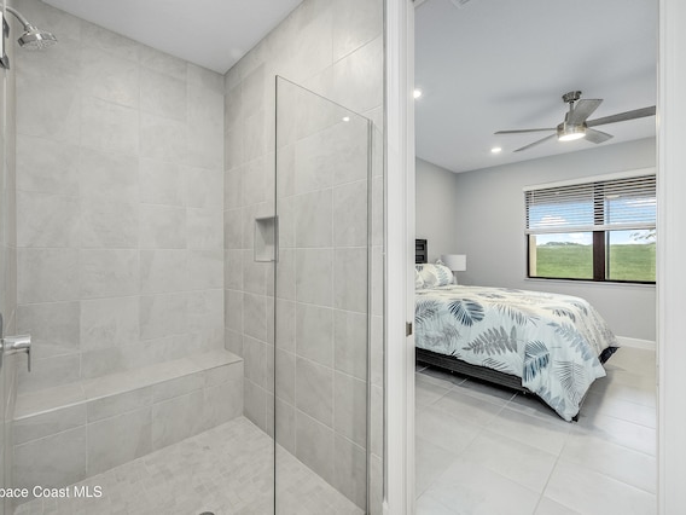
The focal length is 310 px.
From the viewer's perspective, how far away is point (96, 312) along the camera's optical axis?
6.18 feet

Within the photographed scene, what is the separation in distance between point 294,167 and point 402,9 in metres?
0.82

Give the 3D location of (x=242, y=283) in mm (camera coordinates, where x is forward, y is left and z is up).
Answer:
(2304, 780, -199)

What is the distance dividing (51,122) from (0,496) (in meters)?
1.87

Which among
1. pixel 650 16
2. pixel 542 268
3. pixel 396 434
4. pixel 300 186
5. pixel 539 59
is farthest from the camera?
pixel 542 268

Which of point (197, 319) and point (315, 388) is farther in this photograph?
point (197, 319)

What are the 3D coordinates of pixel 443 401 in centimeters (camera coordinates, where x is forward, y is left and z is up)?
(265, -84, -122)

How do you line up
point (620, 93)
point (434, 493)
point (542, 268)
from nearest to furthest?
point (434, 493) → point (620, 93) → point (542, 268)

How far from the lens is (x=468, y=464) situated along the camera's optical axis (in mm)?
1862

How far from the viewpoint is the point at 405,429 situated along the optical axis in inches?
50.6

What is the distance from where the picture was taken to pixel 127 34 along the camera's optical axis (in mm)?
1972

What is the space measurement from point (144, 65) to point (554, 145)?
5005 mm

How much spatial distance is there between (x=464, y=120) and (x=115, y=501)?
4386mm

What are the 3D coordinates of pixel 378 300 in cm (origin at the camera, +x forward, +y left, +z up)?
(134, -15, -19)

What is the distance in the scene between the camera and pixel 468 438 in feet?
7.00

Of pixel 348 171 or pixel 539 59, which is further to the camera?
pixel 539 59

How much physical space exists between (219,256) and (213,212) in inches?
14.4

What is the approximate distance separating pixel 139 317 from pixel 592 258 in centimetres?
568

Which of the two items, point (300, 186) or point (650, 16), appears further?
point (650, 16)

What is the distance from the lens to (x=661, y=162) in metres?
0.77

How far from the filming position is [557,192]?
496 cm

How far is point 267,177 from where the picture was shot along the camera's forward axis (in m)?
2.06

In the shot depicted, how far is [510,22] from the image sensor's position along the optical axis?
6.85 ft
